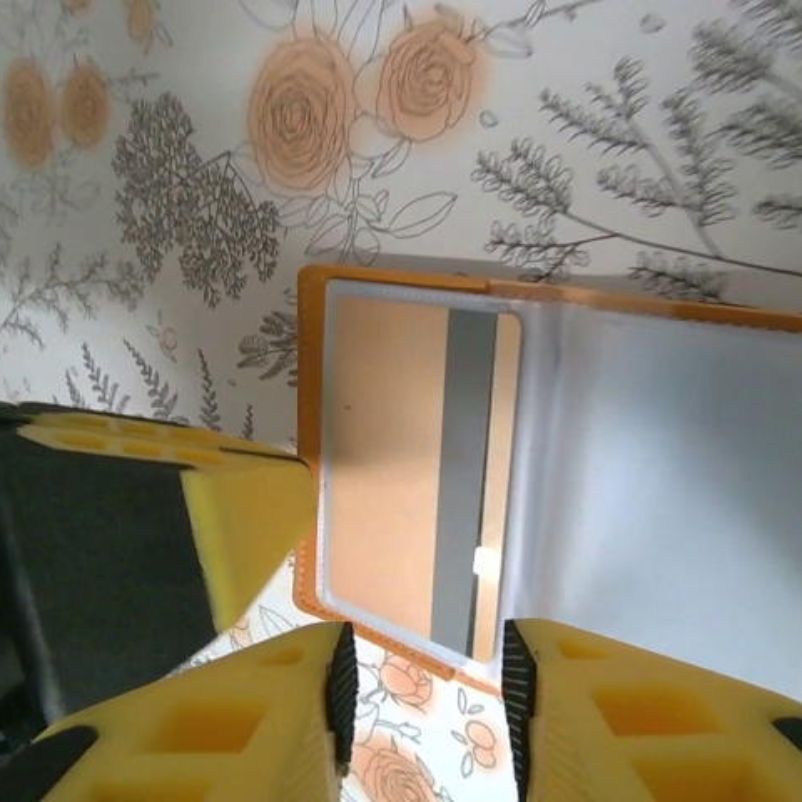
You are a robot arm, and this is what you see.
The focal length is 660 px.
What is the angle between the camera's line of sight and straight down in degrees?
37
